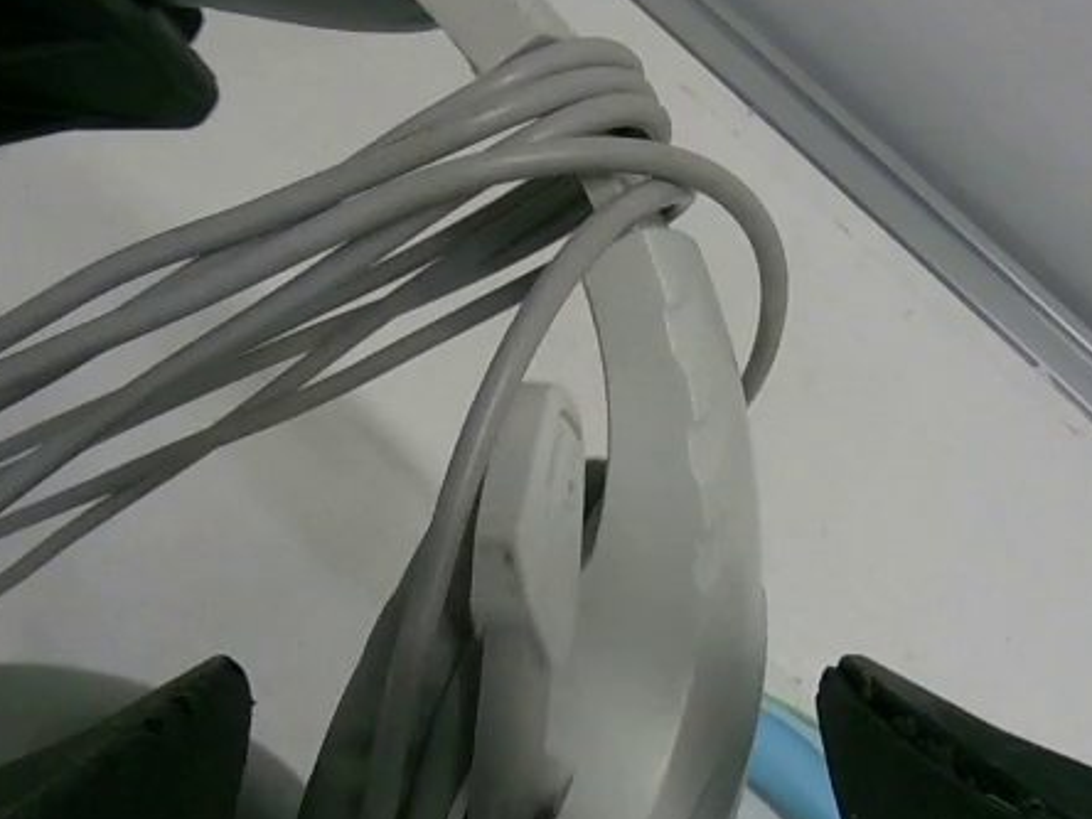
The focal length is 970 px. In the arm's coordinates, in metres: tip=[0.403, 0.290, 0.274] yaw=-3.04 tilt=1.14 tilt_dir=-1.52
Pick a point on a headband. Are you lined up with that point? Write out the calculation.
Headband: pixel (692, 547)
Spot straight below the gripper: (532, 677)
Error right in the image: about 0.017 m
Error up in the image: about 0.010 m
Image right, in the arm's axes = (cos(yaw), sin(yaw)) = (cos(-3.04), sin(-3.04)) = (-0.995, -0.101)
Image up, in the arm's axes = (-sin(yaw), cos(yaw)) = (0.101, -0.995)
Move = error right * image right + error up * image up = 0.017 * (-0.995, -0.101) + 0.010 * (0.101, -0.995) = (-0.016, -0.012) m
New position = tip + move = (0.403, 0.290) + (-0.016, -0.012) = (0.387, 0.278) m
Distance to move = sqrt((-0.016)^2 + (-0.012)^2) = 0.02000 m
Lined up (within 0.02 m)? 0.02000 >= 0.02, so no
